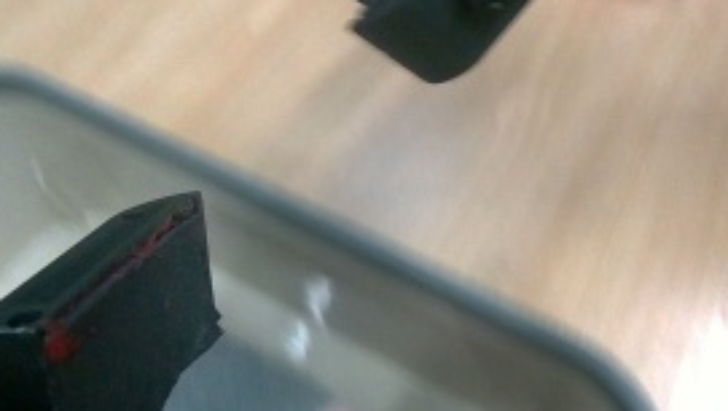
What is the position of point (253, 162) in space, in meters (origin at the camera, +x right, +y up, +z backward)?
(-0.053, 0.021, -0.293)

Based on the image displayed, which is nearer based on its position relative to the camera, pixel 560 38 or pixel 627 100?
pixel 627 100

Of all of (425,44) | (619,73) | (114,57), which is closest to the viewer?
(425,44)

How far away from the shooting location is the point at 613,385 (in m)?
0.138

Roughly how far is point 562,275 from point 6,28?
343 mm

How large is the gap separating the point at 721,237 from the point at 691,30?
0.132 metres

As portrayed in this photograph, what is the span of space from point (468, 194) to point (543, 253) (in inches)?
1.75

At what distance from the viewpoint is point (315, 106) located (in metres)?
0.308

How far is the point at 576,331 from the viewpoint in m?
0.232

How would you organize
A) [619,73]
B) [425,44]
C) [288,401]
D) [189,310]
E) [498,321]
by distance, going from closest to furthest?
1. [189,310]
2. [425,44]
3. [498,321]
4. [288,401]
5. [619,73]

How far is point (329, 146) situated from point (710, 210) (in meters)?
0.183

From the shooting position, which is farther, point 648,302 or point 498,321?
point 648,302

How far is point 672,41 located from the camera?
306 millimetres

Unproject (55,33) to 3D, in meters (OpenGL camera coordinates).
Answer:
(-0.178, 0.100, -0.356)

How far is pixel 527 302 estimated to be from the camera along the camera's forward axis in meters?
0.241

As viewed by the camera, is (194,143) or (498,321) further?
(194,143)

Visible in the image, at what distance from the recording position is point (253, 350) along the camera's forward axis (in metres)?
0.238

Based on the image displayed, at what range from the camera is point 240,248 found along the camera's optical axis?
0.736 ft

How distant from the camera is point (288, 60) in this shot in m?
0.326

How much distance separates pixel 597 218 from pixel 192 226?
212mm

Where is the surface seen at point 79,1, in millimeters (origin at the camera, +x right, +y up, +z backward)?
(-171, 124, -369)

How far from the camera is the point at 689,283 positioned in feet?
0.775

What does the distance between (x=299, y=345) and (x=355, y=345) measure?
0.023 m
